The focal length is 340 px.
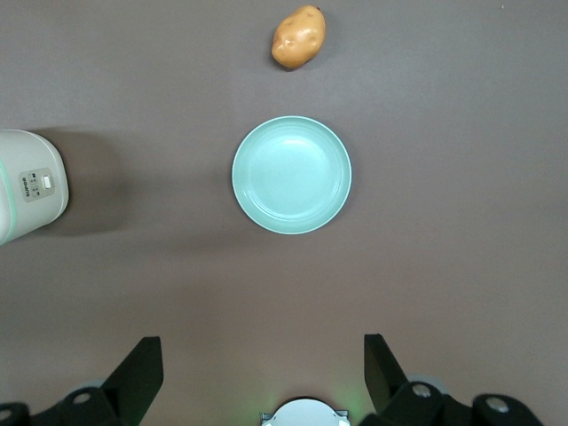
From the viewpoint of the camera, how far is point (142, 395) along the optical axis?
0.394 feet

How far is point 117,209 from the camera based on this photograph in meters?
0.604

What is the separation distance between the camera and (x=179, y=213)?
606 mm

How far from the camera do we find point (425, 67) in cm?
54.4

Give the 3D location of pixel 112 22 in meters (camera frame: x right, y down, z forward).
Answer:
(-0.272, -0.296, 0.525)

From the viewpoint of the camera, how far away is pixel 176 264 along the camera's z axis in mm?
631

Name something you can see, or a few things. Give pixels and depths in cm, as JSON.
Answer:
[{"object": "small grey button panel", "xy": [40, 185], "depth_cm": 50.5}]

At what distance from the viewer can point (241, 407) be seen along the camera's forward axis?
715 millimetres

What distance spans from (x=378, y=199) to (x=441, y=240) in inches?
5.65

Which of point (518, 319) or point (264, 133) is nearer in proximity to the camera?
point (264, 133)

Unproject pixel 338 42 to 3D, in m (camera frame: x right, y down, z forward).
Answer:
(0.079, -0.269, 0.533)

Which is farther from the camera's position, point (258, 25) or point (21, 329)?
point (21, 329)

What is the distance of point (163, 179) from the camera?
0.590 metres

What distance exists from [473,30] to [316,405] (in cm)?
73.6

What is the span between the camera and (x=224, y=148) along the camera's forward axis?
1.891 ft

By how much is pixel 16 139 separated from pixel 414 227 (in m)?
0.645

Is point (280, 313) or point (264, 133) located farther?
point (280, 313)

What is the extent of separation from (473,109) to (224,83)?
411 millimetres
